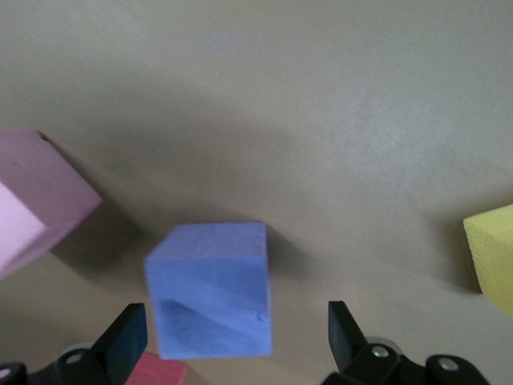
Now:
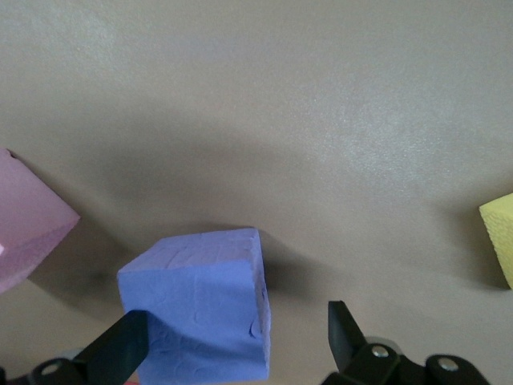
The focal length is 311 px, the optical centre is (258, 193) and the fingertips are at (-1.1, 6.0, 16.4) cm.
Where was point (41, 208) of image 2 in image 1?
[70, 189]
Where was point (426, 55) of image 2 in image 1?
[431, 80]
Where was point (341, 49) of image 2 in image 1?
[354, 66]
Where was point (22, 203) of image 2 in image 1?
[54, 184]
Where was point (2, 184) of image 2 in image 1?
[36, 165]
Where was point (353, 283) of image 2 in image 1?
[346, 277]
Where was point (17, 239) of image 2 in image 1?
[53, 218]
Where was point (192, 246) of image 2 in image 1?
[208, 238]
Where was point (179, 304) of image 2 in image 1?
[198, 291]
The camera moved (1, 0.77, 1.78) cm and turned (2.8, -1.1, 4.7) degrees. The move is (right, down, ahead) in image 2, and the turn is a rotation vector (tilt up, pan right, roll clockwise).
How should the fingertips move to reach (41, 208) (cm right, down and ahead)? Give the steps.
Same point in image 1: (70, 189)
Lens distortion: small
Without the rotation = (70, 189) rotated by (-2.8, 1.1, -4.7) degrees = (79, 219)
Parallax in x = 79 - 41 = 38 px
Pixels from centre = 79 - 258 = -179 px
Depth = (focal length * move right - pixels from centre * move ahead) / parallax = (311 * 1 - (-179) * 1.78) / 38 = (311 - (-318.62)) / 38 = 629.62 / 38 = 16.6 cm
Right of the camera = (x - centre x) * depth / focal length = (41 - 258) * 16.6 / 311 = -11.6 cm
Down from the camera = (y - centre y) * depth / focal length = (208 - 193) * 16.6 / 311 = 0.8 cm
From the fingertips = (right, down, depth) - fingertips = (-11.6, 0.8, 16.6) - (-1.1, 6.0, 16.4) = (-10.5, -5.2, 0.2) cm
Would closing now pinch that exact spot? no
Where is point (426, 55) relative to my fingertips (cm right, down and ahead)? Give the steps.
Same point in image 1: (431, 80)
Lens distortion: small
Without the rotation = (431, 80) rotated by (-2.8, 1.1, -4.7) degrees = (427, 82)
Parallax in y = 82 - 55 = 27 px
Pixels from centre = 82 - 193 = -111 px
Depth = (focal length * move down - pixels from centre * move ahead) / parallax = (311 * 0.77 - (-111) * 1.78) / 27 = (239.47 - (-197.58)) / 27 = 437.05 / 27 = 16.2 cm
Right of the camera ≈ 8.9 cm
Down from the camera ≈ -7.3 cm
From the fingertips = (right, down, depth) - fingertips = (8.9, -7.3, 16.2) - (-1.1, 6.0, 16.4) = (10.0, -13.3, -0.2) cm
Would closing now pinch that exact spot? no
